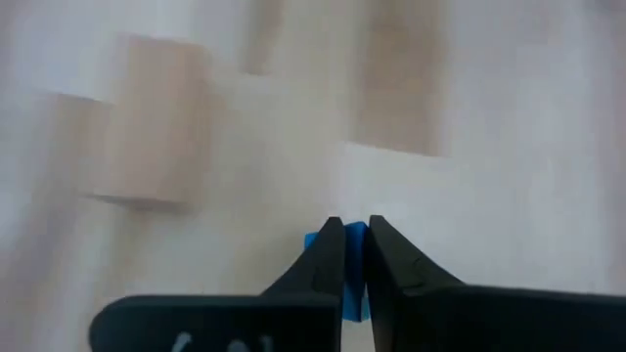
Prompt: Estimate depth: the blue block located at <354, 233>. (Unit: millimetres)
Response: 93 millimetres

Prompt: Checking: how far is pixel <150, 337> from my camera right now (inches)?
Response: 1.4 inches

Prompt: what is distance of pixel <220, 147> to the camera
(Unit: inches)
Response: 5.4 inches

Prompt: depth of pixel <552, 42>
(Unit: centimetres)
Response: 15.9 centimetres

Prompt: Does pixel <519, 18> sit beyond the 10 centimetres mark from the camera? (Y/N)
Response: Y

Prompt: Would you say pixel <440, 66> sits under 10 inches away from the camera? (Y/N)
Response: Y

